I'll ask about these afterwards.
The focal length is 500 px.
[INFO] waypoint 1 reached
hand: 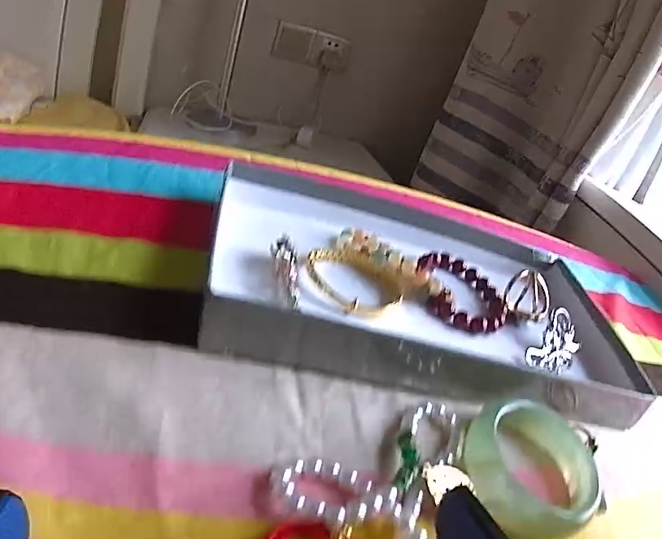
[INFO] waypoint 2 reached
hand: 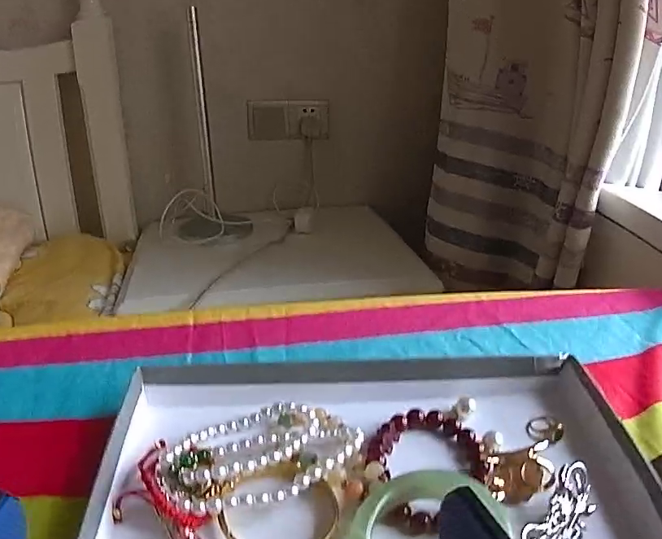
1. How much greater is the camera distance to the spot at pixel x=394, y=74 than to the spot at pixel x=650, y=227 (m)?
0.507 m
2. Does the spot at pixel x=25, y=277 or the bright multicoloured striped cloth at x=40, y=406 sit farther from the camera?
The spot at pixel x=25, y=277
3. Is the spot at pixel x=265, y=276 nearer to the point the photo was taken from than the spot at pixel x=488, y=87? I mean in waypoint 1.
Yes
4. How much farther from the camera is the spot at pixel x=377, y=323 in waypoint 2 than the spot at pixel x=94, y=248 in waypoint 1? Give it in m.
0.143 m
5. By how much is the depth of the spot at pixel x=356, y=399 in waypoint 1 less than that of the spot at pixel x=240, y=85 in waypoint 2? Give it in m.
0.792 m
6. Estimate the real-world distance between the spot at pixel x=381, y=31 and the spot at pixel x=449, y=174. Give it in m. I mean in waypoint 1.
0.419 m
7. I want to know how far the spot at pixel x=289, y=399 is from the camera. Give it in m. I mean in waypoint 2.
0.308 m
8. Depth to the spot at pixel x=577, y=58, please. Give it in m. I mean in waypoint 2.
0.674 m
